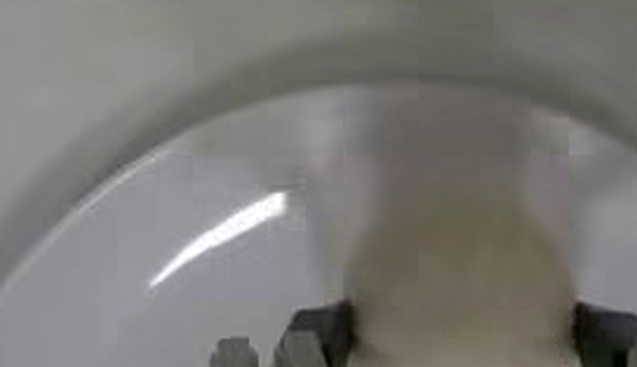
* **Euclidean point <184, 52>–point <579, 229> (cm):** 16
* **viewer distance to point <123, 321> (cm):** 29
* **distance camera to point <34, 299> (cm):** 29
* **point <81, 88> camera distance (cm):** 30
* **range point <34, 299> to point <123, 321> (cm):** 3
